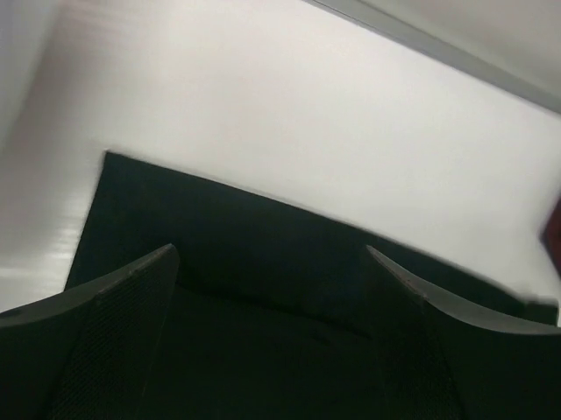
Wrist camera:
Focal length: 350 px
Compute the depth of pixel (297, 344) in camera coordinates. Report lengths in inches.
12.5 inches from the camera.
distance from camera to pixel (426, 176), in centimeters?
Looks like 39.5 centimeters.
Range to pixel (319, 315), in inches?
12.8 inches from the camera.
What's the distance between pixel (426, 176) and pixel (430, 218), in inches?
1.9 inches or so.
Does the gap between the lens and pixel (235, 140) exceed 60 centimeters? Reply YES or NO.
NO
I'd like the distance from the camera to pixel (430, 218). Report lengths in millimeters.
Maybe 397 millimeters.
